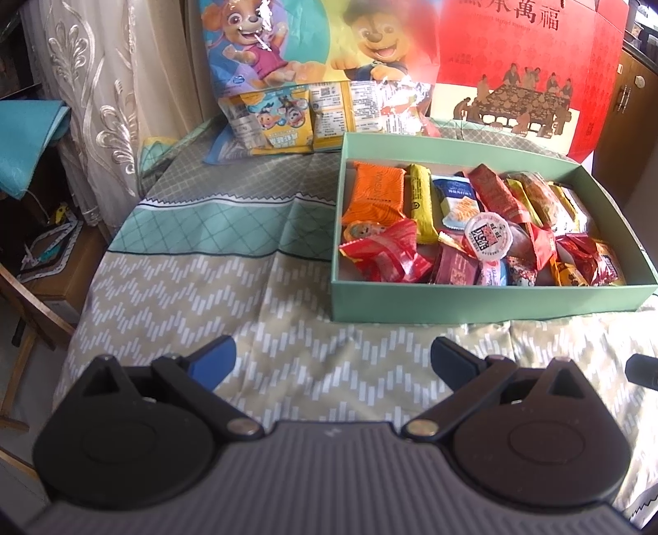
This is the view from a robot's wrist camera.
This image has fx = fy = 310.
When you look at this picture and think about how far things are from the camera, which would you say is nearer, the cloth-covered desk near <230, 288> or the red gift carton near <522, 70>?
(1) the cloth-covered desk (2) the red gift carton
1
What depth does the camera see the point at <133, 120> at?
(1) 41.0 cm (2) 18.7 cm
1
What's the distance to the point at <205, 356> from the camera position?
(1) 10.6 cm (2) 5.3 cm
1
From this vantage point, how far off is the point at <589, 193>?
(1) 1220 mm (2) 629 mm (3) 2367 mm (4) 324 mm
4
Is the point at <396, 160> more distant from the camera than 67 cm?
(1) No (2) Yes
1
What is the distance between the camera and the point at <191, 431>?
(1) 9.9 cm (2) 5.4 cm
2
